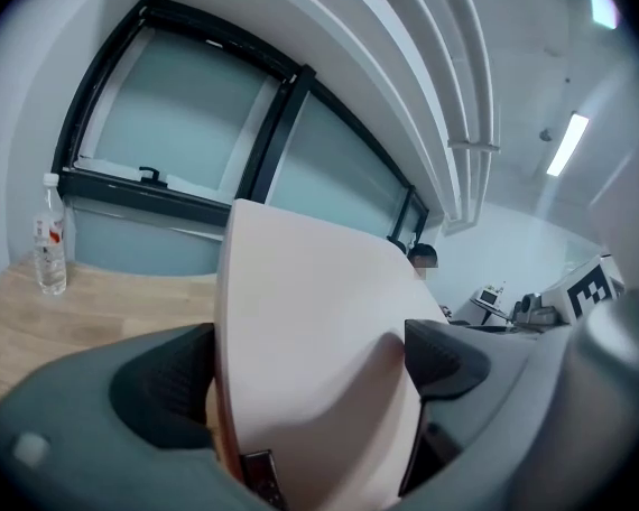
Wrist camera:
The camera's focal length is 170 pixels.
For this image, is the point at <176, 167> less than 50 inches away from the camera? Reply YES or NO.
YES.

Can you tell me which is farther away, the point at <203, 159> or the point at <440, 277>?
The farther one is the point at <440, 277>.

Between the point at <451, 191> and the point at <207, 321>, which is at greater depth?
The point at <451, 191>, I'd say.

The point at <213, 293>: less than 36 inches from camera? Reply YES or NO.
YES.

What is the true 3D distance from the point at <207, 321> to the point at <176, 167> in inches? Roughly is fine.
Close to 27 inches.

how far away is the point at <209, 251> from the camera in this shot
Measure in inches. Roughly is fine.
Close to 30 inches.

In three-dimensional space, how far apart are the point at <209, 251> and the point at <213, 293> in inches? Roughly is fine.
The distance is about 19 inches.

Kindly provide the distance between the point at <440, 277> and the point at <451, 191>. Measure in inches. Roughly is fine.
I get 71 inches.

